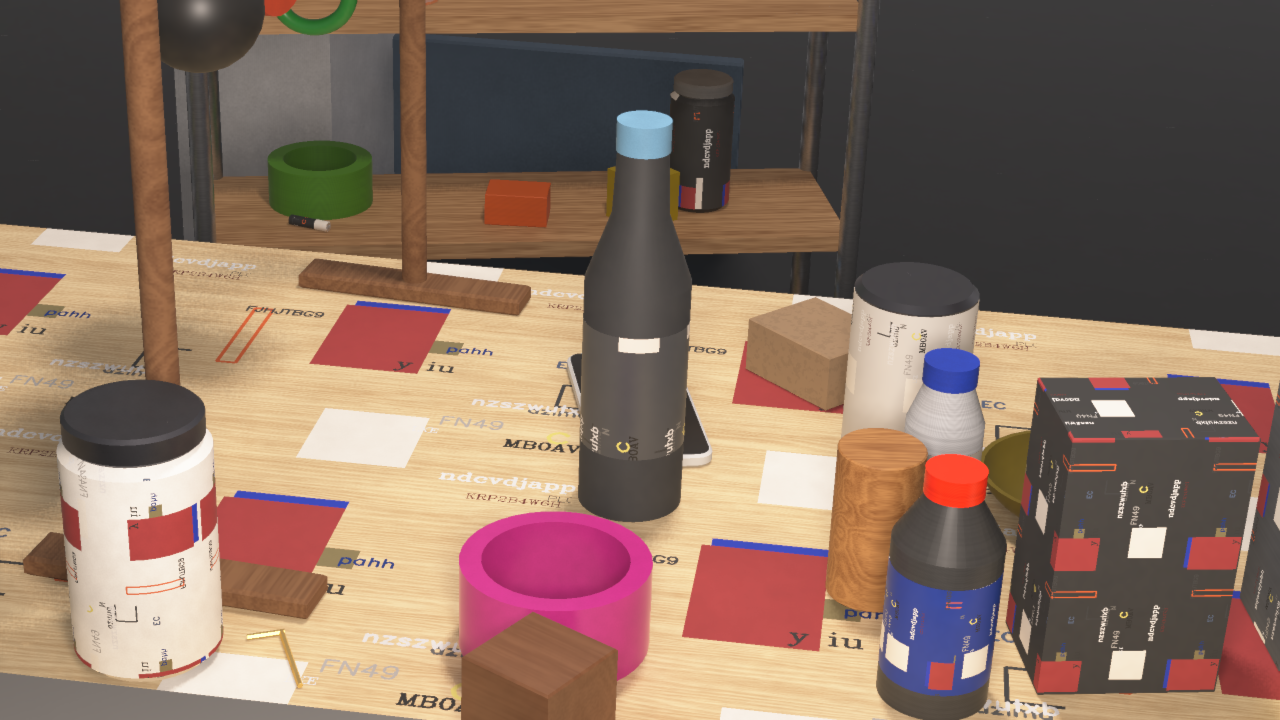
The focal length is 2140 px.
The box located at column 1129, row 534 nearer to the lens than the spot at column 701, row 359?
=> yes
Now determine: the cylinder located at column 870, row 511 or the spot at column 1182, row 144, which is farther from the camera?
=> Looks like the spot at column 1182, row 144.
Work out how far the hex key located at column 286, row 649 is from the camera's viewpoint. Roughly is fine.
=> The camera is 1084 millimetres from the hex key located at column 286, row 649.
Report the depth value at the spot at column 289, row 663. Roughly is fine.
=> Somewhere near 1075 millimetres.
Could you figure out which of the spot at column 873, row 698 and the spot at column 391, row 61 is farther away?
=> Farther: the spot at column 391, row 61
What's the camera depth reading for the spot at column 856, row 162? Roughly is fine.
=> It's 2170 millimetres away.
